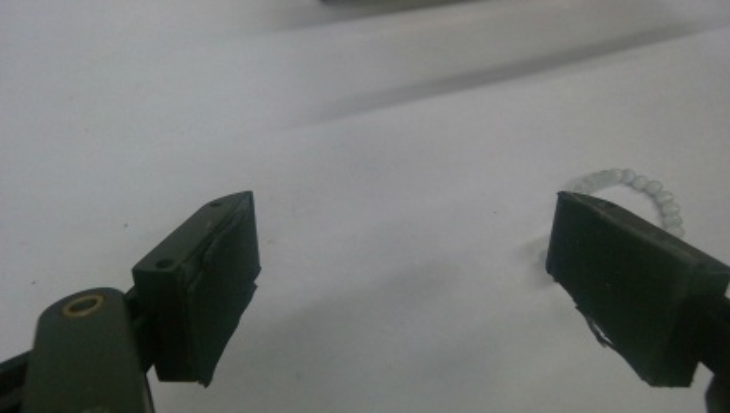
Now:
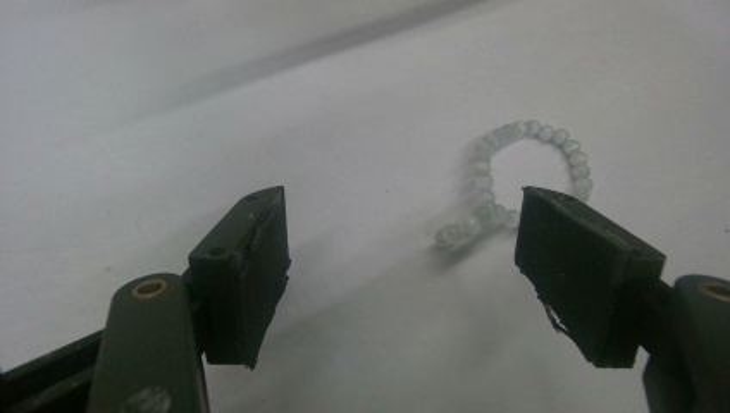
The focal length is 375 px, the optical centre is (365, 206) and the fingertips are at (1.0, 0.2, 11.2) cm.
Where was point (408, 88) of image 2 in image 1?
[516, 129]
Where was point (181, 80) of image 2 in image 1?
[325, 100]
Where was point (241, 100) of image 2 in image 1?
[374, 123]
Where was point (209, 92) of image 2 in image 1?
[347, 112]
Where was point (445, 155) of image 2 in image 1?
[547, 190]
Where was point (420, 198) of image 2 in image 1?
[524, 223]
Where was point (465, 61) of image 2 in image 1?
[567, 111]
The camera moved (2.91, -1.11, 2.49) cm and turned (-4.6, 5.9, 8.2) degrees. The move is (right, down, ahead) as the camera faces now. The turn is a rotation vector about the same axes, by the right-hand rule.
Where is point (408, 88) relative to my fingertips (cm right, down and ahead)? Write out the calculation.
Same point in image 1: (516, 129)
Lens distortion: small
Corrected for the turn = (516, 129) rotated by (4.6, -5.9, -8.2) degrees = (461, 82)
Disparity in x = 461 − 408 = 53 px
Pixels from centre = 461 − 365 = 96 px
Depth = (focal length × move right − pixels from centre × move ahead) ÷ disparity = (375 × 2.91 − 96 × 2.49) ÷ 53 = (1091.25 − 239.04) ÷ 53 = 852.21 ÷ 53 = 16.1 cm
Right of the camera = (x − centre x) × depth ÷ focal length = (408 − 365) × 16.1 ÷ 375 = 1.8 cm
Down from the camera = (y − centre y) × depth ÷ focal length = (88 − 206) × 16.1 ÷ 375 = -5.1 cm
Offset = (right, down, depth) − fingertips = (1.8, -5.1, 16.1) − (1.0, 0.2, 11.2) = (0.8, -5.3, 4.9) cm
Between the fingers? no
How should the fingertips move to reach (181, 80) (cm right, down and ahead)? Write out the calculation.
Same point in image 1: (325, 100)
Lens distortion: small
Corrected for the turn = (325, 100) rotated by (4.6, -5.9, -8.2) degrees = (266, 74)
Disparity in x = 266 − 181 = 85 px
Pixels from centre = 266 − 365 = -99 px
Depth = (focal length × move right − pixels from centre × move ahead) ÷ disparity = (375 × 2.91 − (-99) × 2.49) ÷ 85 = (1091.25 − (-246.51)) ÷ 85 = 1337.76 ÷ 85 = 15.7 cm
Right of the camera = (x − centre x) × depth ÷ focal length = (181 − 365) × 15.7 ÷ 375 = -7.7 cm
Down from the camera = (y − centre y) × depth ÷ focal length = (80 − 206) × 15.7 ÷ 375 = -5.3 cm
Offset = (right, down, depth) − fingertips = (-7.7, -5.3, 15.7) − (1.0, 0.2, 11.2) = (-8.7, -5.5, 4.5) cm
Between the fingers? no
